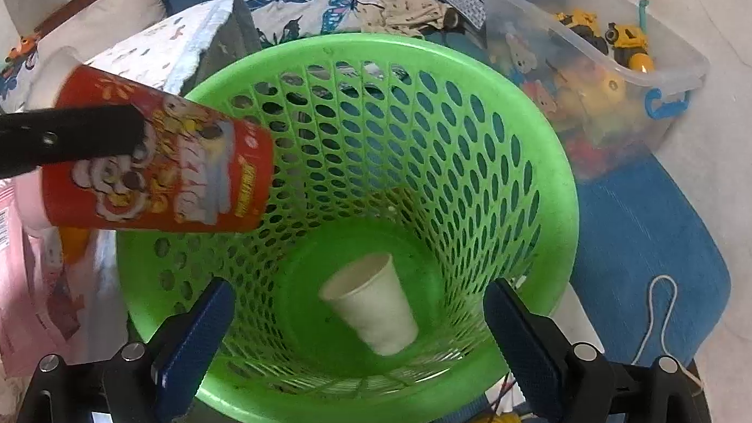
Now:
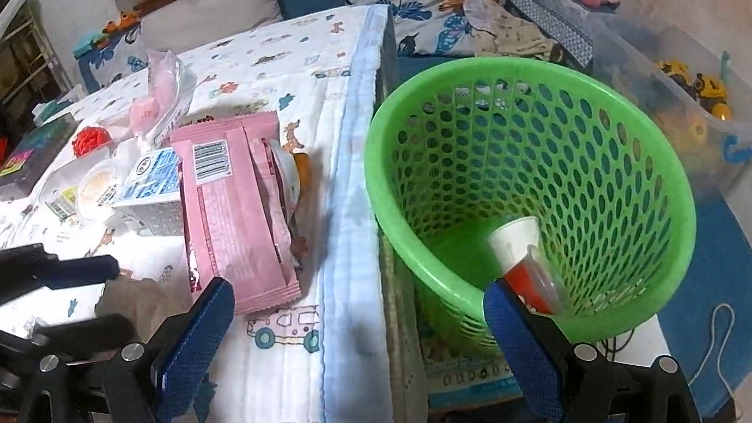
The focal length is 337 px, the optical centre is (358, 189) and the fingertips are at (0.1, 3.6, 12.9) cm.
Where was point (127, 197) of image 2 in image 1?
out of view
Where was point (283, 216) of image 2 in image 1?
[43, 282]
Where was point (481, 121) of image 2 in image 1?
[303, 117]
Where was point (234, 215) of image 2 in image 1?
[9, 286]
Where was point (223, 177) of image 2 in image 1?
[4, 248]
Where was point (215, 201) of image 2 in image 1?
[0, 272]
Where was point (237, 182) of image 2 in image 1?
[12, 252]
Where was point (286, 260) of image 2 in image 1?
[51, 326]
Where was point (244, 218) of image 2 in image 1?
[14, 289]
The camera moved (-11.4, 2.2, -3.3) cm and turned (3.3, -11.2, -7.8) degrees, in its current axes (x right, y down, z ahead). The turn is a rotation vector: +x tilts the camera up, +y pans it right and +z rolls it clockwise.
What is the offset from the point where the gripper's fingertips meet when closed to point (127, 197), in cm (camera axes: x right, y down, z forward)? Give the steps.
Match in image 1: out of view, so can't triangulate
Depth by eye: about 21.8 cm
Right of the camera: about -18.0 cm
Down from the camera: about 0.6 cm
From the fingertips = (right, down, depth) - fingertips = (-18.0, 0.6, 21.8) - (0.1, 3.6, 12.9) = (-18.1, -3.0, 8.9) cm
Would the fingertips close on that exact spot? no
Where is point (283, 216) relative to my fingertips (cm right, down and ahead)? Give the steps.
Match in image 1: (43, 282)
Lens distortion: too large to triangulate
Depth by eye: about 18.1 cm
Right of the camera = (x - centre x) * depth / focal length = (283 - 358) * 18.1 / 337 = -4.0 cm
Down from the camera = (y - centre y) * depth / focal length = (216 - 189) * 18.1 / 337 = 1.5 cm
From the fingertips = (right, down, depth) - fingertips = (-4.0, 1.5, 18.1) - (0.1, 3.6, 12.9) = (-4.1, -2.1, 5.2) cm
Would the fingertips close on that exact spot? no
